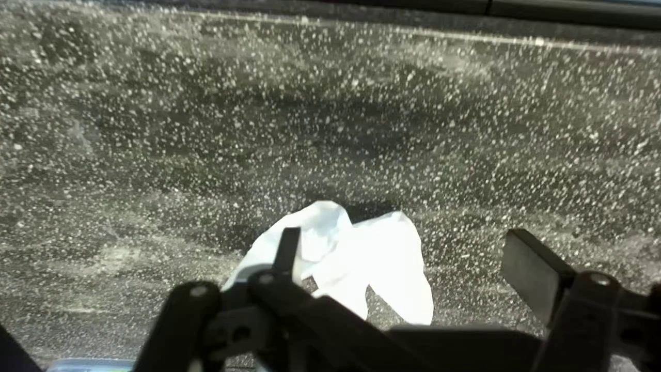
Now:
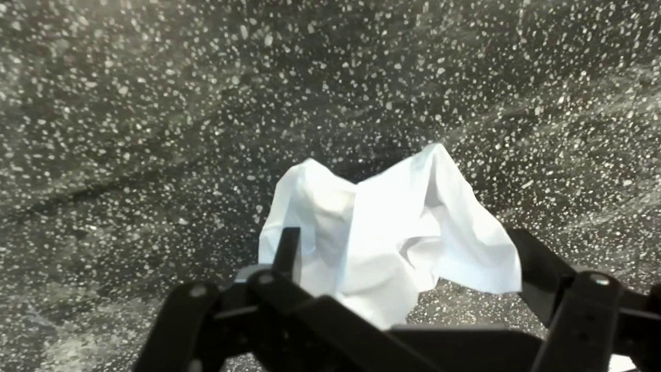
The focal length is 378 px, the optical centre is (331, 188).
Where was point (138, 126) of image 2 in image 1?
[236, 145]
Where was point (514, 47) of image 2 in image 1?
[487, 181]
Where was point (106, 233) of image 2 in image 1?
[183, 195]
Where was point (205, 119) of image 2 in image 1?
[280, 155]
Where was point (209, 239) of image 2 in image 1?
[247, 221]
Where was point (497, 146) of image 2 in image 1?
[454, 229]
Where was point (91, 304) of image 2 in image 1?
[149, 232]
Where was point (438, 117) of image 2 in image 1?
[425, 201]
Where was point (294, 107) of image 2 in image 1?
[338, 168]
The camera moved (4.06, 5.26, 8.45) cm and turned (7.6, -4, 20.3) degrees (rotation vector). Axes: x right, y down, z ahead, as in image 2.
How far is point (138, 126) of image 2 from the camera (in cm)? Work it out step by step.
In image 1: (236, 145)
Lens distortion: small
Corrected for the turn = (236, 145) rotated by (-7.6, 4, -20.3) degrees = (263, 225)
Disparity in x = 263 − 138 = 125 px
Pixels from centre = 263 − 331 = -68 px
Depth = (focal length × move right − pixels from centre × move ahead) ÷ disparity = (378 × 4.06 − (-68) × 8.45) ÷ 125 = (1534.68 − (-574.6)) ÷ 125 = 2109.28 ÷ 125 = 16.9 cm
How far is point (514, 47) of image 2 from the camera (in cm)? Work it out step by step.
In image 1: (487, 181)
Lens distortion: small
Corrected for the turn = (487, 181) rotated by (-7.6, 4, -20.3) degrees = (514, 171)
Disparity in y = 171 − 47 = 124 px
Pixels from centre = 171 − 188 = -17 px
Depth = (focal length × move down − pixels from centre × move ahead) ÷ disparity = (378 × 5.26 − (-17) × 8.45) ÷ 124 = (1988.28 − (-143.65)) ÷ 124 = 2131.93 ÷ 124 = 17.2 cm
